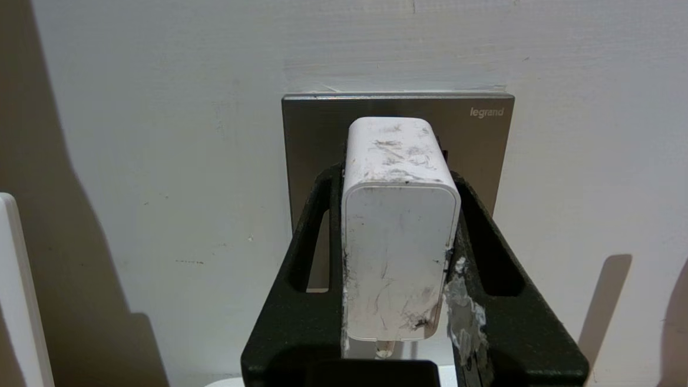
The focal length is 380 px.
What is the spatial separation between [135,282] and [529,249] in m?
0.20

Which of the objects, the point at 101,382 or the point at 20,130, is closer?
the point at 20,130

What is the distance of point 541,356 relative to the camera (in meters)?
0.07

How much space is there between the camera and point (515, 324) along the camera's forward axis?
73 mm

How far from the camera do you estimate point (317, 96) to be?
0.481ft

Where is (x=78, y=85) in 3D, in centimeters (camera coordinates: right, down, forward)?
(-10.7, -4.3, 15.7)

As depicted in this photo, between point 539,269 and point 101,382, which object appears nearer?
point 539,269

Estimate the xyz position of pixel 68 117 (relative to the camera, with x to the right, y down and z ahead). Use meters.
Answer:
(-0.115, -0.032, 0.163)

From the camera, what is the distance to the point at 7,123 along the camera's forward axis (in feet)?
0.54

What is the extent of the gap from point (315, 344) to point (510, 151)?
0.13 metres

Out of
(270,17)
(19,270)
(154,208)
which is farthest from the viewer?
(154,208)

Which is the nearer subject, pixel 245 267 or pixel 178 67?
pixel 178 67

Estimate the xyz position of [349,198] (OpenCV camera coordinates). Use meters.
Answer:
(0.001, 0.001, 0.094)

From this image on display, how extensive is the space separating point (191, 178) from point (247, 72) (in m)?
0.06

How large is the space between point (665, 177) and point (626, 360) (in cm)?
11.9

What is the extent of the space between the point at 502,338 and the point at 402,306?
4.3 centimetres

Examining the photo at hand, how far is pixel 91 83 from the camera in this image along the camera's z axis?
156mm

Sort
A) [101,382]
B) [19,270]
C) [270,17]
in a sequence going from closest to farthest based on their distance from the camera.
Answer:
[19,270], [270,17], [101,382]

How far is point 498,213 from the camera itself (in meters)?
0.18

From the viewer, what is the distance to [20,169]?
0.569 feet

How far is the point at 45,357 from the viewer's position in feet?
0.42

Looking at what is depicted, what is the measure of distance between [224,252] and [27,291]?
0.259 feet

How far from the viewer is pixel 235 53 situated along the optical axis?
5.87 inches
